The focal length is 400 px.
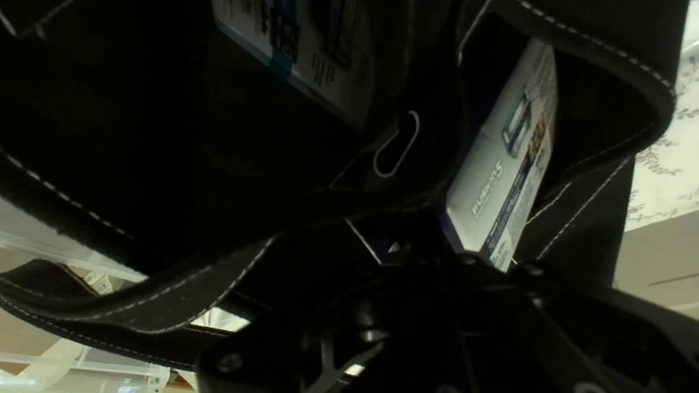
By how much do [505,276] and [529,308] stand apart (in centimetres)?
2.5

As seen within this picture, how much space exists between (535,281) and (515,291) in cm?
1.6

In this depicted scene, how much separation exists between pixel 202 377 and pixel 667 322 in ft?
0.36

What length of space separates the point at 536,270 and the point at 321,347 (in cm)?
6.8

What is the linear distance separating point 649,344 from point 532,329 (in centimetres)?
3.1

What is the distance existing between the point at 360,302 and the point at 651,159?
514 millimetres

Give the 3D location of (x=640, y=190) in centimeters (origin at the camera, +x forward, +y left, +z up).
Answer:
(52.3, -37.5, 1.1)

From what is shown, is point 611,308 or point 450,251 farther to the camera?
point 450,251

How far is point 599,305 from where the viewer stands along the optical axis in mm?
105

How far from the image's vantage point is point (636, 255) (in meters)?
0.65

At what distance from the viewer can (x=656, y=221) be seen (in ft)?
1.88

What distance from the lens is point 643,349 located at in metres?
0.10

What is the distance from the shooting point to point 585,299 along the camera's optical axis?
0.353ft

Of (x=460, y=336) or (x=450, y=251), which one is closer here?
(x=460, y=336)

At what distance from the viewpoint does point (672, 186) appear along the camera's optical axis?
0.51 m

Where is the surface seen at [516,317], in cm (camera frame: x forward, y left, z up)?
(9.4, -3.9, -2.8)

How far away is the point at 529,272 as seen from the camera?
120 mm

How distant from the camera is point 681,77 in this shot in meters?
0.39

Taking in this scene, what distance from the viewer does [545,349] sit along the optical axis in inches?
3.25

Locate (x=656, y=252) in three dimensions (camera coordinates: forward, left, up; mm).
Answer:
(635, -480, -84)
